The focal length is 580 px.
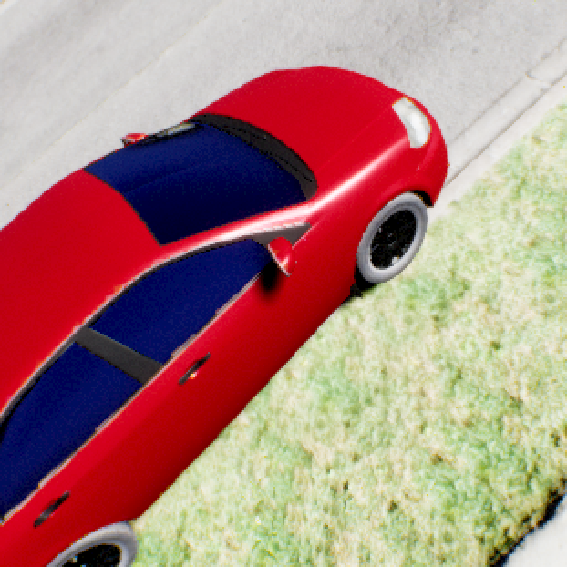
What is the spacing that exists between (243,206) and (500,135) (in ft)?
7.75

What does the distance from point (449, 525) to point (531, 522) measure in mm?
470

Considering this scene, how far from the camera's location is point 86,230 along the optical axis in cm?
364

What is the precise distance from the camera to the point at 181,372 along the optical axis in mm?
3555

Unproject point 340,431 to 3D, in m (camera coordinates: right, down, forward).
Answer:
(0.40, 1.01, 4.04)

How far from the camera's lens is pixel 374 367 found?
13.6ft

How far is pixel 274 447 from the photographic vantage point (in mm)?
4185

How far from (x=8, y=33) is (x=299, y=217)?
7944 mm

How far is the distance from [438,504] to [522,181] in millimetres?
2429

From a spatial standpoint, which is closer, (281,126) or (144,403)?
(144,403)

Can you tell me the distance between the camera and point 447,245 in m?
4.35

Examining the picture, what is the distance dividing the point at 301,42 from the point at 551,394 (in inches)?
180

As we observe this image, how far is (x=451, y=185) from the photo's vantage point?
4.58 m

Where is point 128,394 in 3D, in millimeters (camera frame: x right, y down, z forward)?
(-890, 642, 3502)

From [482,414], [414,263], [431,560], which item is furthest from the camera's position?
[414,263]

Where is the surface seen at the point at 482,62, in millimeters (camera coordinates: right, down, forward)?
(1841, -2038, 5182)

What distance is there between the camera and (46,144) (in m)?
7.32

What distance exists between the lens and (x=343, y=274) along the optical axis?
3.96m

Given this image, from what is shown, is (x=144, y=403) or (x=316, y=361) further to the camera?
(x=316, y=361)

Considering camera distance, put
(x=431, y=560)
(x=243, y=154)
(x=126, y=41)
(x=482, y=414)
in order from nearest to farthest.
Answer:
(x=431, y=560), (x=482, y=414), (x=243, y=154), (x=126, y=41)

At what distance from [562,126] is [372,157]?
1778mm

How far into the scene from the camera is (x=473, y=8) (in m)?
5.55

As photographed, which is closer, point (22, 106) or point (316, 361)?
point (316, 361)
